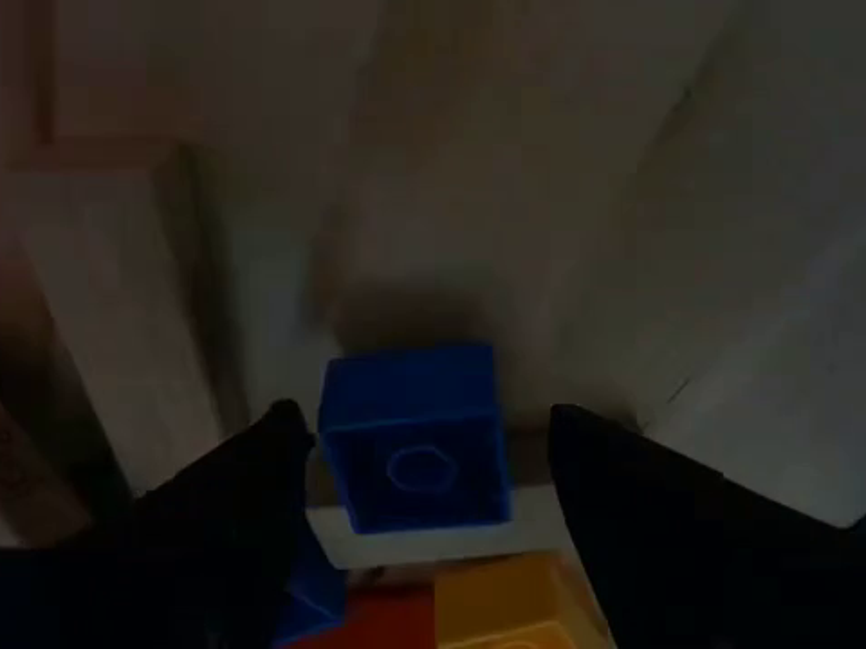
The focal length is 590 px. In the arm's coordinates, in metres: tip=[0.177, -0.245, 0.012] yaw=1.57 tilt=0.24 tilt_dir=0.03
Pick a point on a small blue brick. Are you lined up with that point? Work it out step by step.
Small blue brick: pixel (410, 449)
Spot straight below the gripper: (435, 431)
Error right in the image ≈ -0.004 m
Error up in the image ≈ -0.002 m
Image right, in the arm's axes = (cos(yaw), sin(yaw)) = (cos(1.57), sin(1.57)) = (0.001, 1.000)
Image up, in the arm's axes = (-sin(yaw), cos(yaw)) = (-1.000, 0.001)
Move = error right × image right + error up × image up = -0.004 × (0.001, 1.000) + (-0.002) × (-1.000, 0.001) = (0.002, -0.004) m
New position = tip + move = (0.177, -0.245) + (0.002, -0.004) = (0.179, -0.249) m
Length of the move = √(0.002² + (-0.004)²) = 0.004 m
Lined up (within 0.02 m)? 0.004 < 0.02, so yes
